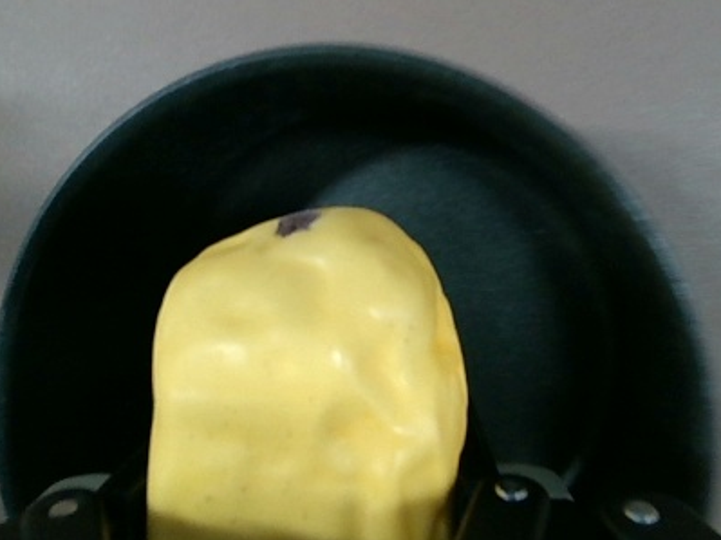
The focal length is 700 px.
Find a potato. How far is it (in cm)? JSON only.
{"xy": [306, 398], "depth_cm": 11.3}
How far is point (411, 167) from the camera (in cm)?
23.1
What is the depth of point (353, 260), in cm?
12.2
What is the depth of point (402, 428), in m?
0.11
